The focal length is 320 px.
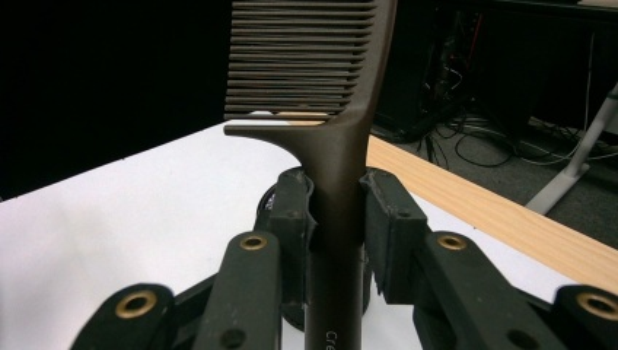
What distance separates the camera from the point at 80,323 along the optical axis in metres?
0.265

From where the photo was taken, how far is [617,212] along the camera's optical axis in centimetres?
123.4

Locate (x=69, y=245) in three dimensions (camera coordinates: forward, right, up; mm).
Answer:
(336, -256, -76)

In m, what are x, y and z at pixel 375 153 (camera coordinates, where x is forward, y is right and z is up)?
(0.481, 0.101, 0.031)

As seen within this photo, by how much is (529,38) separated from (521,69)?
0.131 meters

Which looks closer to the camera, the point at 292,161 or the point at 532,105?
the point at 292,161

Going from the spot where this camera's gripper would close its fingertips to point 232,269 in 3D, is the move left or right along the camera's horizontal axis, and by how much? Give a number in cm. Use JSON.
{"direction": "left", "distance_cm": 2.4}

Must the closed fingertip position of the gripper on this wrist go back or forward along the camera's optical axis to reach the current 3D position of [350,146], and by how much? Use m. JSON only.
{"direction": "back", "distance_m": 0.017}

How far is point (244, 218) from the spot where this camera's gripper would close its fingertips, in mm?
263

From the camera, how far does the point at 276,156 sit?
1.498ft

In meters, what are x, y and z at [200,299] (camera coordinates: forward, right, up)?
(0.068, -0.023, -0.027)

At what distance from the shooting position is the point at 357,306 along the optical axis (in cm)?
10.4

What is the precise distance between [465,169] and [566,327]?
1611 mm

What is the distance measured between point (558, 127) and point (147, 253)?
1966 mm

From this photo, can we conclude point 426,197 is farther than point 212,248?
Yes

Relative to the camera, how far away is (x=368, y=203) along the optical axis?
0.093 meters

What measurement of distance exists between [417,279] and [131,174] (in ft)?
1.488

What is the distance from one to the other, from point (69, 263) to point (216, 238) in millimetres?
147

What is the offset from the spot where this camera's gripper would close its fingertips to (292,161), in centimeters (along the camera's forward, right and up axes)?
(33.3, -3.2, 2.5)

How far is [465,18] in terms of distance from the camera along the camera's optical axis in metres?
1.640

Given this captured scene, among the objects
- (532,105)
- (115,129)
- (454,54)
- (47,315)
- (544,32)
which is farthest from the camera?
(454,54)

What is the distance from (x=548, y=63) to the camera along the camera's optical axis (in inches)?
49.90

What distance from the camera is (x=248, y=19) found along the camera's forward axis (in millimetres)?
97

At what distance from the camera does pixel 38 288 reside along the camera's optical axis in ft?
0.967

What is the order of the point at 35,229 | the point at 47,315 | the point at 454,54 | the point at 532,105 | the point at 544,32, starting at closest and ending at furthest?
the point at 47,315
the point at 35,229
the point at 544,32
the point at 532,105
the point at 454,54

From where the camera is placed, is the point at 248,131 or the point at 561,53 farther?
the point at 561,53

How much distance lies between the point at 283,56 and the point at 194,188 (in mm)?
343
